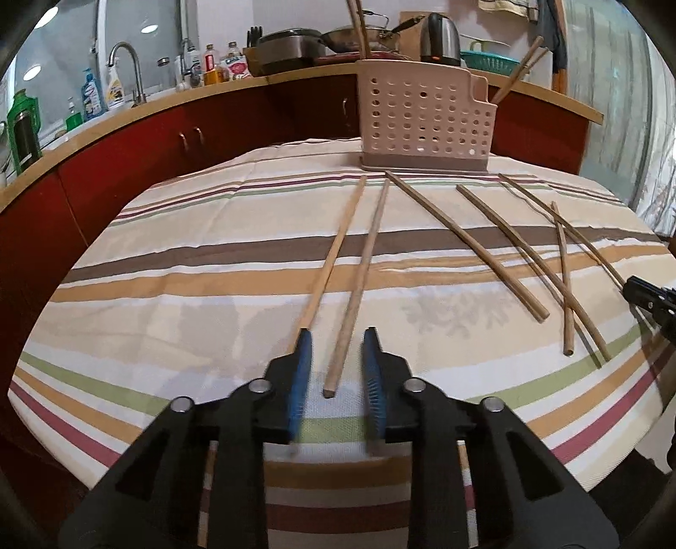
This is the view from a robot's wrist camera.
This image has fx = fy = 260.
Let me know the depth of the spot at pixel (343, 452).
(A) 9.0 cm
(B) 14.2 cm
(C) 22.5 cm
A
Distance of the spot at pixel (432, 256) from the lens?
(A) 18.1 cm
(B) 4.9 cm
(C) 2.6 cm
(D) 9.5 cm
A
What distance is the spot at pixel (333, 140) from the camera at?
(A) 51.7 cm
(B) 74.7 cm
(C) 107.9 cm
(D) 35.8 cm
A
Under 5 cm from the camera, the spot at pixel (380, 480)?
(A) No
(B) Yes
A
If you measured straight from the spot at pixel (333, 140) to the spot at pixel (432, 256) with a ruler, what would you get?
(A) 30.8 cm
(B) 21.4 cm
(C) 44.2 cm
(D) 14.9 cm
C
